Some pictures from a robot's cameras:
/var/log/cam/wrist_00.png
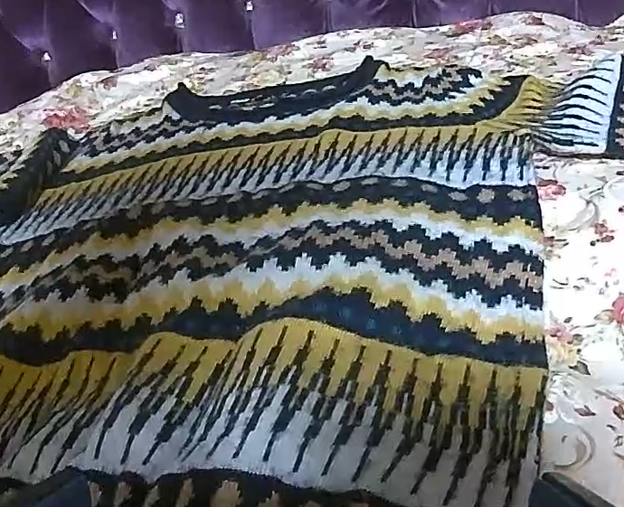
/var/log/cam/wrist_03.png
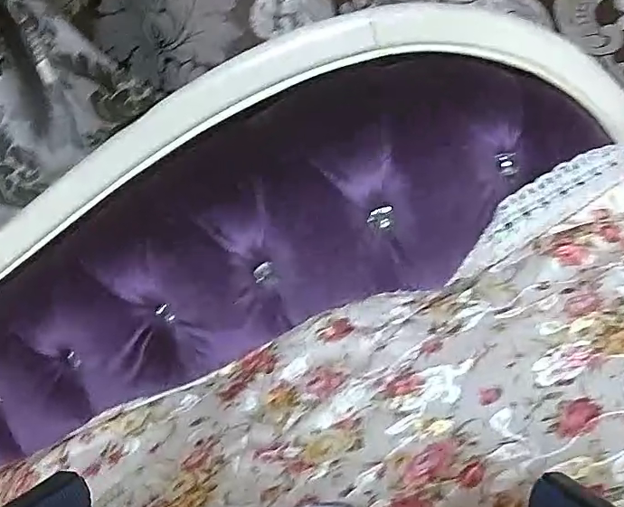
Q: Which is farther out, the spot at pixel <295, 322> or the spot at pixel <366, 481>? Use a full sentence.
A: Between the spot at pixel <295, 322> and the spot at pixel <366, 481>, the object deeper in the scene is the spot at pixel <295, 322>.
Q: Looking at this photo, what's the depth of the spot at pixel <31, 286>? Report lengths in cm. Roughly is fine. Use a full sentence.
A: In camera coordinates, the spot at pixel <31, 286> has a depth of 52 centimeters.
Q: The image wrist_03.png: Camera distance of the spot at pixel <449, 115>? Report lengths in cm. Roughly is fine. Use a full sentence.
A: In camera coordinates, the spot at pixel <449, 115> has a depth of 46 centimeters.
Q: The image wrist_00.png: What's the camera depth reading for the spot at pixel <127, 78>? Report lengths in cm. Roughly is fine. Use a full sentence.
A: The camera depth at the spot at pixel <127, 78> is 69 centimeters.
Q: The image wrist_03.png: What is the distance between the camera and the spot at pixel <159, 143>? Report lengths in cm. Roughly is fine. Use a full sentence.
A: The picture puts the spot at pixel <159, 143> at a depth of 50 centimeters.
